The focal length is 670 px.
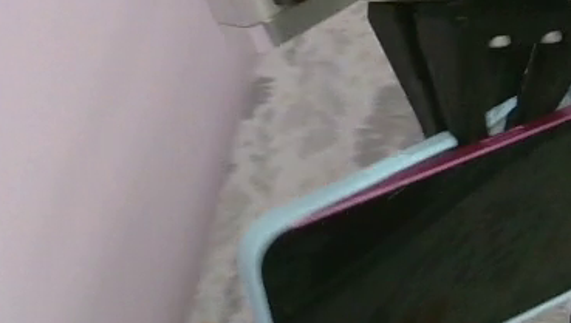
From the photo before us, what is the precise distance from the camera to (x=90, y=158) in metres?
0.58

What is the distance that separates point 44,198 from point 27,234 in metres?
0.03

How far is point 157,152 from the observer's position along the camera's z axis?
639 millimetres

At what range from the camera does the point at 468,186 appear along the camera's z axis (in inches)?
9.18

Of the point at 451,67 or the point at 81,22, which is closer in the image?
the point at 451,67

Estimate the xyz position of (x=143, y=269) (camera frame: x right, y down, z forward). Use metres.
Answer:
(-0.129, 0.096, 0.610)

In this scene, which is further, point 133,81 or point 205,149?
point 205,149

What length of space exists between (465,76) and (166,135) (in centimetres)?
46.7

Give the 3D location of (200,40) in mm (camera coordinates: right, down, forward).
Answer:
(-92, -130, 707)

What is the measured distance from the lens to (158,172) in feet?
2.09

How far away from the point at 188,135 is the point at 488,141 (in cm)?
47.1

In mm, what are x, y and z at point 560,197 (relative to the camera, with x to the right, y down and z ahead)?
(98, 12, 248)

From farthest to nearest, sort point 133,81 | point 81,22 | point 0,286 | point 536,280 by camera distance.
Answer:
point 133,81 → point 81,22 → point 0,286 → point 536,280

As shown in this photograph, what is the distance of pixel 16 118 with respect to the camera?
0.52 m

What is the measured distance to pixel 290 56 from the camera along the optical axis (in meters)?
0.73

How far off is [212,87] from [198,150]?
75 mm

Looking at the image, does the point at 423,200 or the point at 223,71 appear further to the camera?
the point at 223,71

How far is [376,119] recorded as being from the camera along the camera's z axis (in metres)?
0.60

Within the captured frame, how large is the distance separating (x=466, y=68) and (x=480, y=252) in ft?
0.22

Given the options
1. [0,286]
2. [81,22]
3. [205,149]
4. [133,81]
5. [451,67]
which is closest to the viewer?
[451,67]

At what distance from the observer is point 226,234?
25.76 inches

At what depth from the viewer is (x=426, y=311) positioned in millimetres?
242
